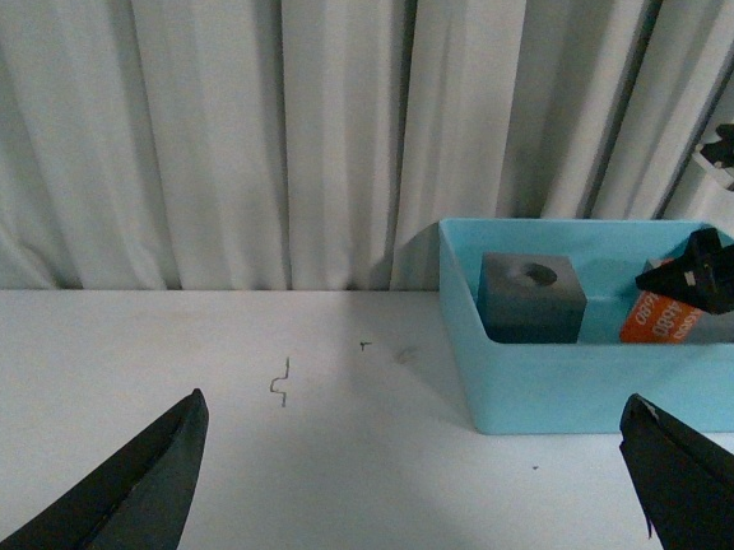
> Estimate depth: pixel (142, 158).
53.5 cm.
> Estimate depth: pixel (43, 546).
6.0 cm.
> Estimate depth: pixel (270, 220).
57.5 cm.
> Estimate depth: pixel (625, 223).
58.0 cm.
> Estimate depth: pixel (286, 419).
44.4 cm.
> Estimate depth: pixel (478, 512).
36.7 cm.
